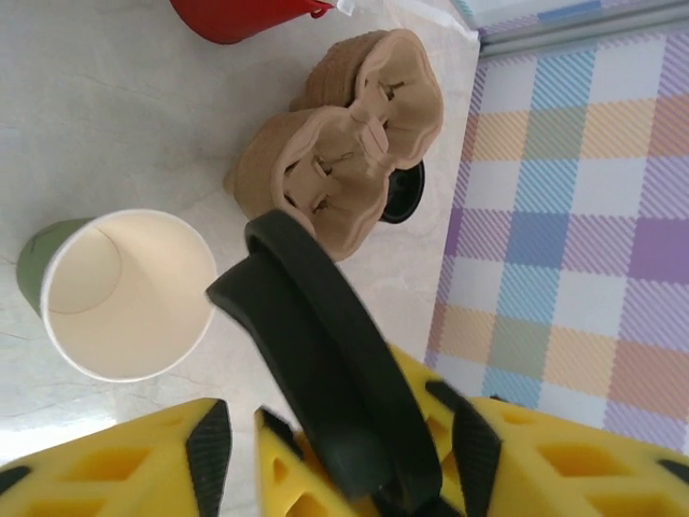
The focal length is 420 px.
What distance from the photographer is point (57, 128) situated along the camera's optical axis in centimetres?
26.8

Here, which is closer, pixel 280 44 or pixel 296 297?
pixel 296 297

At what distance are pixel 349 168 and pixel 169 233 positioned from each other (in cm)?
17.5

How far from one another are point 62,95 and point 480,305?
650 mm

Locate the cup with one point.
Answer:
(130,292)

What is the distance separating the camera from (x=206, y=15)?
308 millimetres

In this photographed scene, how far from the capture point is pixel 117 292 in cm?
30.0

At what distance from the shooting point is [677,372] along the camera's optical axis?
55.3 cm

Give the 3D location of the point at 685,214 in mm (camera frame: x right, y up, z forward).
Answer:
(473, 61, 570)

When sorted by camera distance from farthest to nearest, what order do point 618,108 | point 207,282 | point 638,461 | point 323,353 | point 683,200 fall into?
1. point 618,108
2. point 683,200
3. point 207,282
4. point 323,353
5. point 638,461

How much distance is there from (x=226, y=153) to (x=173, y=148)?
0.159 feet

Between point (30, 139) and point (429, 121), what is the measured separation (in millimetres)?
315

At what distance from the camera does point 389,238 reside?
572mm

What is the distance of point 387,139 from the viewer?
14.12 inches

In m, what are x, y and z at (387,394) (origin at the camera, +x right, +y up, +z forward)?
(0.009, -0.026, 0.082)

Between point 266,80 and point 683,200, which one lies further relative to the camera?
point 683,200

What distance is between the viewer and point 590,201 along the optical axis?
643 mm

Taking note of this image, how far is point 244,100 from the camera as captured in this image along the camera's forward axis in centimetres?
37.1
